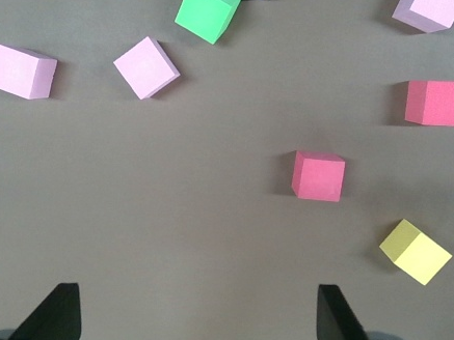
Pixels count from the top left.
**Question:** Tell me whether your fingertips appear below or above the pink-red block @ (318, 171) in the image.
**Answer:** In the image, the fingertips are below the pink-red block @ (318, 171).

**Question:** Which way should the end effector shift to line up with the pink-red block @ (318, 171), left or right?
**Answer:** My answer: right.

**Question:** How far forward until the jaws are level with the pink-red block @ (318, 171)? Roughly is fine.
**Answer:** That'd be 41 cm.

